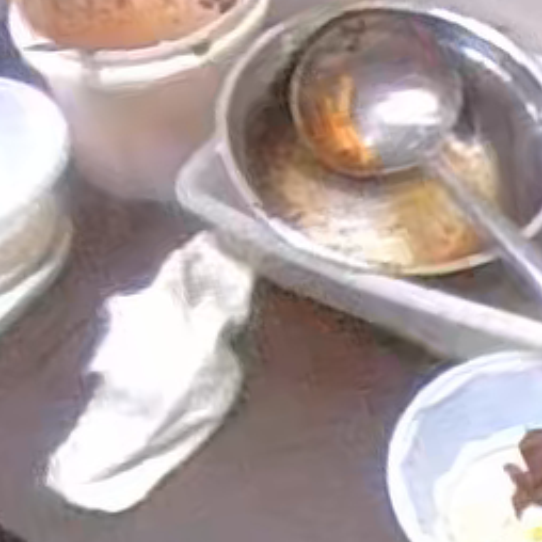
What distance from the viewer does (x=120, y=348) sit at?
967 millimetres

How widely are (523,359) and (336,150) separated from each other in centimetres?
25.8

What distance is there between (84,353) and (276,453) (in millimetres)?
165

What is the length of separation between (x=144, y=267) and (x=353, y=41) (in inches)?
9.00

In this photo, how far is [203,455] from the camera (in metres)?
0.912

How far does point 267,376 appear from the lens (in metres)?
0.950

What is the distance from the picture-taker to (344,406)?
3.012 ft

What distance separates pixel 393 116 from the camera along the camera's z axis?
1000 millimetres

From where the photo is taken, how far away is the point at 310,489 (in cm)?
87.8

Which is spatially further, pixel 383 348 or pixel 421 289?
pixel 383 348

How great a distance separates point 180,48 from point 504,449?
367mm

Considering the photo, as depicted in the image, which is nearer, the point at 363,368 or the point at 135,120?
the point at 363,368

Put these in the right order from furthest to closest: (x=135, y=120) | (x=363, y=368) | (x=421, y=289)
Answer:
(x=135, y=120) > (x=363, y=368) > (x=421, y=289)

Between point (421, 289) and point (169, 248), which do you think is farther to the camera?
point (169, 248)

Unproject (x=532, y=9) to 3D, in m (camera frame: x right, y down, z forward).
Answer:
(0.221, -0.221, 1.103)

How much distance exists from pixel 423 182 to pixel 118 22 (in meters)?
0.330

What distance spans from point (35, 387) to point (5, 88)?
0.257m

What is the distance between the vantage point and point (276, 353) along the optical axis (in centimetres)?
96.4

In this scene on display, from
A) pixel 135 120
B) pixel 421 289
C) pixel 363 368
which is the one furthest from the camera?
pixel 135 120

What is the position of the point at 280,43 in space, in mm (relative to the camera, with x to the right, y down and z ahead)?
(7, -173, 1007)

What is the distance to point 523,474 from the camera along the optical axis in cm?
82.9

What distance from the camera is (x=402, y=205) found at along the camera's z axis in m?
0.991

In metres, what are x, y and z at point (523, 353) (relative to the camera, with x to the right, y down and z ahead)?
(0.160, 0.052, 0.840)
